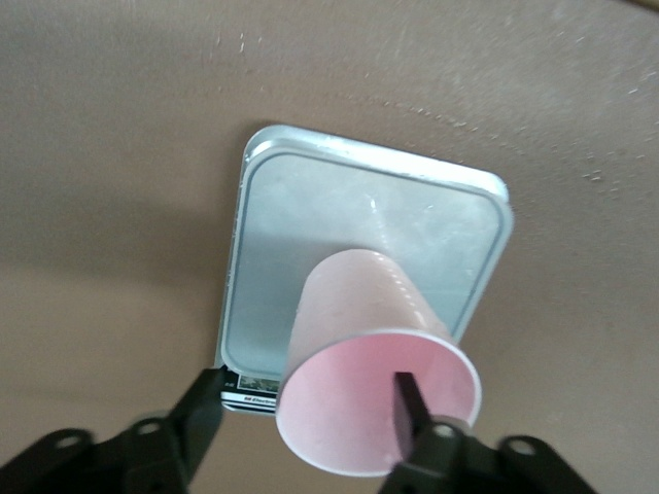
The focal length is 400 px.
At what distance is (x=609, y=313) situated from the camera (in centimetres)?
28.6

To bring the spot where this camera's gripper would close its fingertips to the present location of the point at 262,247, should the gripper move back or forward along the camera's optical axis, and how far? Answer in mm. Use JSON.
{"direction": "forward", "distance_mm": 44}

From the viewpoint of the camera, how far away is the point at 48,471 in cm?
9.2

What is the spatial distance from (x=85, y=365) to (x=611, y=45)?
382 millimetres

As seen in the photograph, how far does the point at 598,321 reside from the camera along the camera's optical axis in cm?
28.9

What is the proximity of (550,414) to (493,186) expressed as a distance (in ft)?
0.76

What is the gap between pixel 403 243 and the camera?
21.0cm

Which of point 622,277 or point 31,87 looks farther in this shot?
point 622,277

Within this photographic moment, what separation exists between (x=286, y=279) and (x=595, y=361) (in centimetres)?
25.6

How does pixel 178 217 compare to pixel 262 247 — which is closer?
pixel 262 247

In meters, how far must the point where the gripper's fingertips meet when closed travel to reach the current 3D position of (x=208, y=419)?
0.04

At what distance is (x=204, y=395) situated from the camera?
0.14 metres

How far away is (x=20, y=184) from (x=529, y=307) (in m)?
0.33

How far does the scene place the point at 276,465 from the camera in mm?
345

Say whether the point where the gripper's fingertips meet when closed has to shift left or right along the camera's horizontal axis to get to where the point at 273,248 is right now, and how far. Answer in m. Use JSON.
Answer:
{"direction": "left", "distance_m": 0.021}

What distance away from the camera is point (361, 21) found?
0.20 m

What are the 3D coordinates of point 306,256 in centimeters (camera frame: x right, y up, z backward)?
(-1.4, -0.3, -21.1)

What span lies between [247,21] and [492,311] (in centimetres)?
23.5

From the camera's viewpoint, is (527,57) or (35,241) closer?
(527,57)

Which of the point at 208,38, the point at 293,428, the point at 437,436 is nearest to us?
the point at 437,436

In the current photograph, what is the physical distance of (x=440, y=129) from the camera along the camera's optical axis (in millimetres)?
221

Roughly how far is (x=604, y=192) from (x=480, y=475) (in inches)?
8.41

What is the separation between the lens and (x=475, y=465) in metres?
0.10

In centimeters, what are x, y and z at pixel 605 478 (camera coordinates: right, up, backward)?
(25.9, -21.5, -37.6)

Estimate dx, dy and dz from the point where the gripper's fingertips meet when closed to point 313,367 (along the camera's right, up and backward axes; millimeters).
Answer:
(1, 7, -26)

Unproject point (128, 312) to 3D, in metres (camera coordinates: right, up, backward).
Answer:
(-0.137, -0.041, -0.266)

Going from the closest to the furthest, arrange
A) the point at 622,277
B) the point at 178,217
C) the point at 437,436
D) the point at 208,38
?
the point at 437,436, the point at 208,38, the point at 178,217, the point at 622,277
